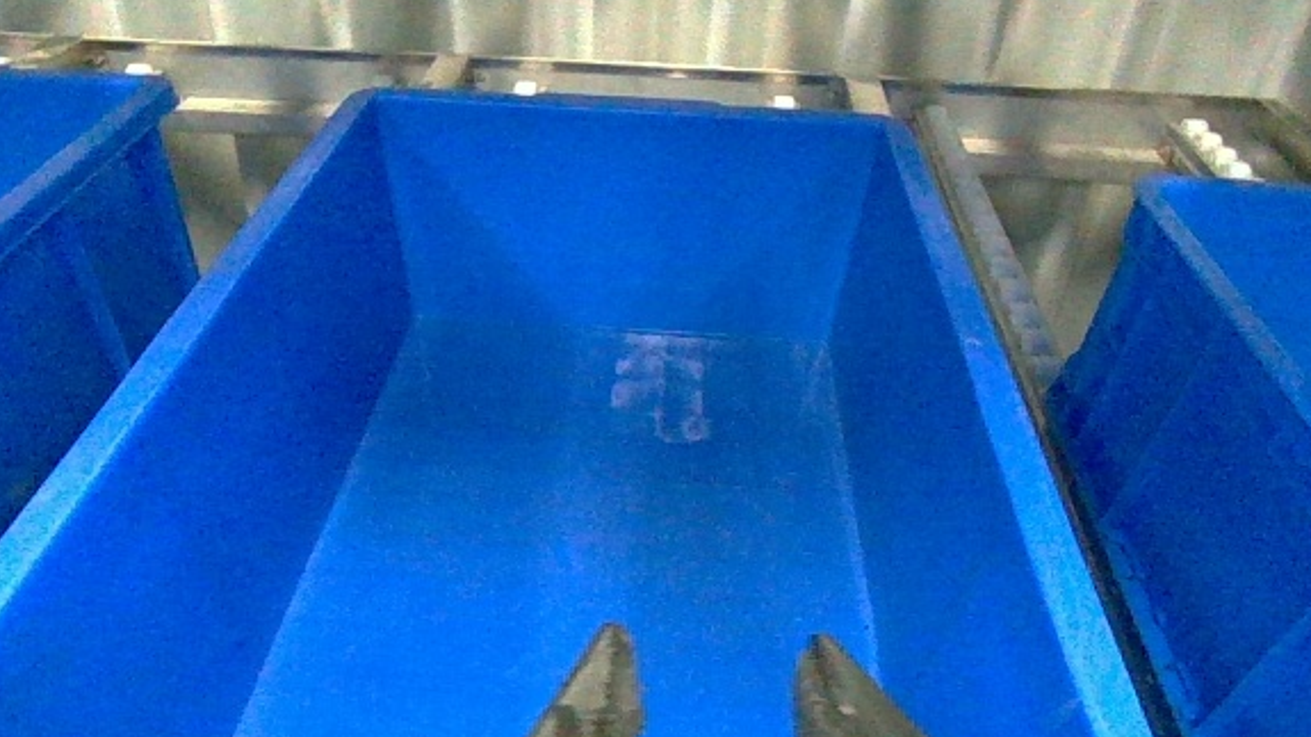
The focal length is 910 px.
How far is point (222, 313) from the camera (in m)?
0.416
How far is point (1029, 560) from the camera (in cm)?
31.4
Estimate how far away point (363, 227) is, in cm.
60.1
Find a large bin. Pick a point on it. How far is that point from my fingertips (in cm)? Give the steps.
Where the fingertips would meet: pixel (707, 647), depth ≈ 10.2 cm
Large bin: pixel (534, 373), depth ≈ 67.1 cm
Ahead = object depth − fingertip depth = 67.1 − 10.2 = 56.9 cm
Right of the fingertips ≈ -7.7 cm
Down from the fingertips ≈ -8.2 cm
Straight-line distance = √(ahead² + right² + down²) = √(56.9² + (-7.7)² + (-8.2)²) = 58.0 cm
